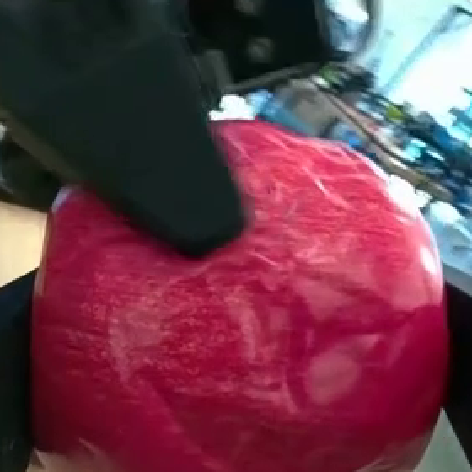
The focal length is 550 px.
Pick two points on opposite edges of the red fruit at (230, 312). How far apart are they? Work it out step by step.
True size ≈ 6.2 cm
Opposite edges: (34, 312), (444, 312)
Apparent size = 444 - 34 = 410 px
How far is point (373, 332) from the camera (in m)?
0.077
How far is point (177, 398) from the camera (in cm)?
7.4
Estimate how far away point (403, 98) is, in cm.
435.5
